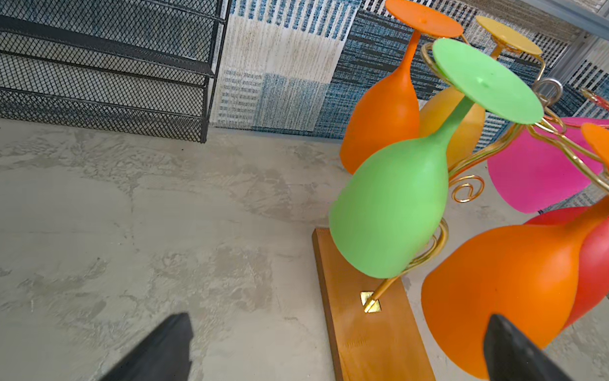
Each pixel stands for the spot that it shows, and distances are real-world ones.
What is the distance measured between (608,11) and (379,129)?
706 mm

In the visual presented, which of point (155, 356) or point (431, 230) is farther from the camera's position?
point (431, 230)

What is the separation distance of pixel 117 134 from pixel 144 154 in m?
0.054

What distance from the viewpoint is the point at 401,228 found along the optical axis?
0.242 metres

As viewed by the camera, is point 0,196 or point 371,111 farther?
point 0,196

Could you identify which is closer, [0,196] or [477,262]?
[477,262]

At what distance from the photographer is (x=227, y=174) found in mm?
543

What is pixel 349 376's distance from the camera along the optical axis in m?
0.392

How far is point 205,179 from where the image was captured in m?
0.525

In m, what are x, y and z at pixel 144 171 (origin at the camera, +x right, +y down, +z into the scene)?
(-0.226, -0.029, 0.502)

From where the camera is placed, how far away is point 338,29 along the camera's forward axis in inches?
21.78

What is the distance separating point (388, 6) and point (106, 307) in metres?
0.401

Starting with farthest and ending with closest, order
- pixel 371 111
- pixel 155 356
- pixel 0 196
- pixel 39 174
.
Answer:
pixel 39 174
pixel 0 196
pixel 371 111
pixel 155 356

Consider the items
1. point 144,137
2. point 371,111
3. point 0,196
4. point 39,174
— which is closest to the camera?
point 371,111

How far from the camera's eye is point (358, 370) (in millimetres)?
398

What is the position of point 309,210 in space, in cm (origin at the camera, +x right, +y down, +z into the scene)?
(1.0, 2.6, 54.9)

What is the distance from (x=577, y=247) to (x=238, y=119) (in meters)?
0.552

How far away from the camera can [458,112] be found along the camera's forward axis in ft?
0.644

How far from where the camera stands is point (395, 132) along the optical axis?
1.099ft

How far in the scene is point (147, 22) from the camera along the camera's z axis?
46.0 centimetres

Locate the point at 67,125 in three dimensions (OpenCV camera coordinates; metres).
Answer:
(-0.342, -0.092, 0.512)

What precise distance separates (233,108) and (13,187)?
314 millimetres

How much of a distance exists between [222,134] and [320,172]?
185 mm
